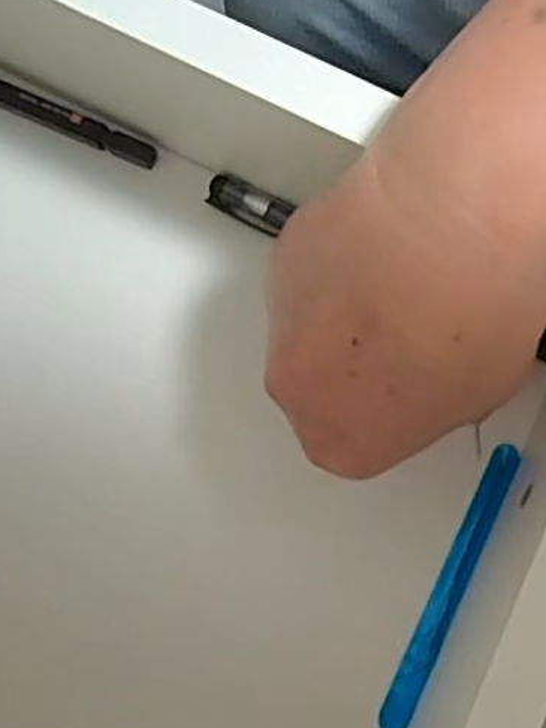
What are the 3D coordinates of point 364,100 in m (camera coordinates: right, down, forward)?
(0.025, -0.074, 0.245)

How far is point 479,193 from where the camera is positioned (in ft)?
0.653

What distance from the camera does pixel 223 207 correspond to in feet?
1.100

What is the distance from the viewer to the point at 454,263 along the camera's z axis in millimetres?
203

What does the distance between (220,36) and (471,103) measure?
0.280ft

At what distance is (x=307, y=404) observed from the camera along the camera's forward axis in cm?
25.3

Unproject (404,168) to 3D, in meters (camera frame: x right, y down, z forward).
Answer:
(0.032, -0.047, 0.213)

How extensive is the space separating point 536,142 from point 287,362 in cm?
9.5

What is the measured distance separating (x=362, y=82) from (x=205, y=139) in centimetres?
10.3

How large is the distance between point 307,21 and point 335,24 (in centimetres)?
1.8

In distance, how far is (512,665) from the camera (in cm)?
23.7

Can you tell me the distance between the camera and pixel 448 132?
0.203m

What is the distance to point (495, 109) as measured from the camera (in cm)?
19.8

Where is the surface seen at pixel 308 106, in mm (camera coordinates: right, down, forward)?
(10, -72, 246)

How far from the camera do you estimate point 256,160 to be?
331 mm

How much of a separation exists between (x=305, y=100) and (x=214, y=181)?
0.309 ft

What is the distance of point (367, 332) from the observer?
227mm
